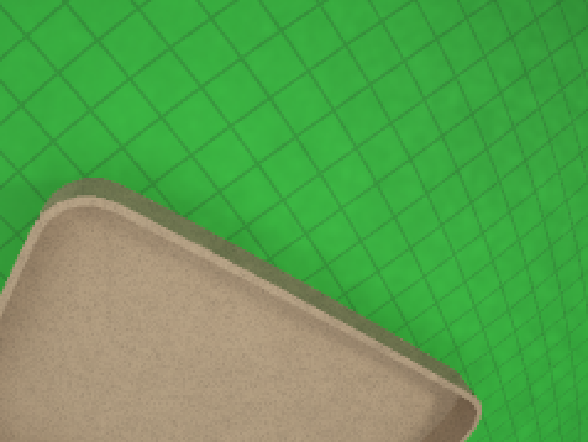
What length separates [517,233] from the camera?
0.28m

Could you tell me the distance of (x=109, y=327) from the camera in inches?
8.97

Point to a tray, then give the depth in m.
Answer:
(191, 383), 0.252 m

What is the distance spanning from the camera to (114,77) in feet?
0.63

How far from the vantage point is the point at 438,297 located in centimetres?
27.9

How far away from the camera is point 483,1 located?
225 mm

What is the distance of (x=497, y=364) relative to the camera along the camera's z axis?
0.32 metres

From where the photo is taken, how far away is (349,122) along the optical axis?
228 millimetres
